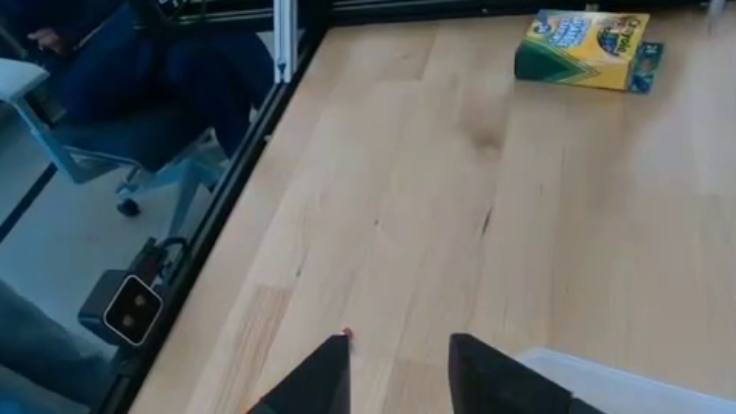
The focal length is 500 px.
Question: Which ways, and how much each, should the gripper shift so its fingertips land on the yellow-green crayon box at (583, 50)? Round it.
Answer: 18cm right, 9cm up and 37cm forward from the fingertips.

